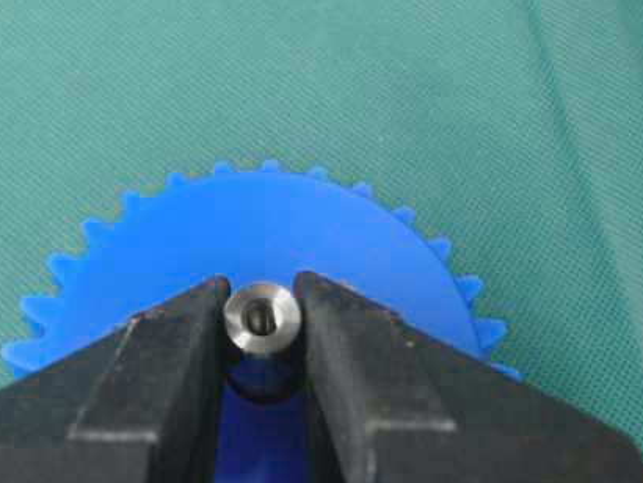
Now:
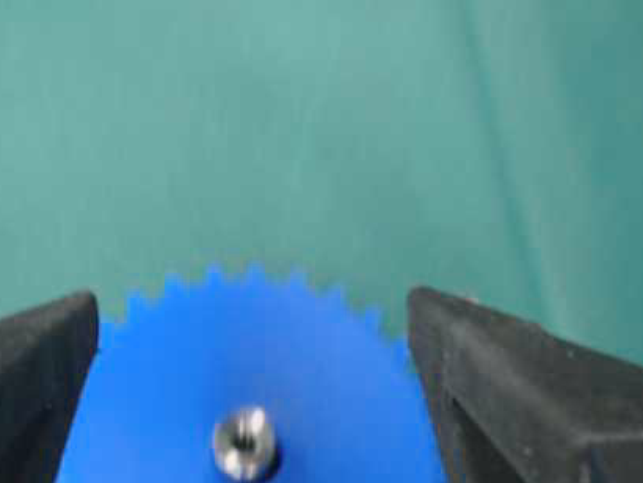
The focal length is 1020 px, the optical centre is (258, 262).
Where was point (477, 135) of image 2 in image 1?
[519, 20]
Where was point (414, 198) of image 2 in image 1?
[447, 91]
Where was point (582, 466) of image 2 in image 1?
on the gripper
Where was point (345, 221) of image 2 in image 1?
[369, 117]
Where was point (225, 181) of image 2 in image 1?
[233, 70]
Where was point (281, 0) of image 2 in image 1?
out of view
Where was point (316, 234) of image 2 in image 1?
[335, 131]
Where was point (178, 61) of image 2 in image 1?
out of view
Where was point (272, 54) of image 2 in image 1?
out of view
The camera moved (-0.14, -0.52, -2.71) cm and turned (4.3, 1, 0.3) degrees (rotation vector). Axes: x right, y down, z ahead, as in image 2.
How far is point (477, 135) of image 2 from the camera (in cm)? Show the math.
Same point in image 1: (519, 20)
Lens distortion: small
With the camera's turn undone = (519, 20) rotated by (-4.3, -1, -0.3) degrees = (495, 99)
Shift in y = 99 - 135 = -36 px
Pixels from centre = 99 - 262 = -163 px
Depth = (focal length * move down - pixels from centre * move ahead) / shift = (1020 * (-0.52) - (-163) * (-2.71)) / (-36) = (-530.4 - 441.73) / (-36) = -972.13 / (-36) = 27.0 cm
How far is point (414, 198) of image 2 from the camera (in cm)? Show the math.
Same point in image 1: (447, 91)
Lens distortion: small
With the camera's turn undone = (447, 91) rotated by (-4.3, -1, -0.3) degrees = (426, 168)
Shift in y = 168 - 198 = -30 px
Pixels from centre = 168 - 262 = -94 px
Depth = (focal length * move down - pixels from centre * move ahead) / shift = (1020 * (-0.52) - (-94) * (-2.71)) / (-30) = (-530.4 - 254.74) / (-30) = -785.14 / (-30) = 26.2 cm
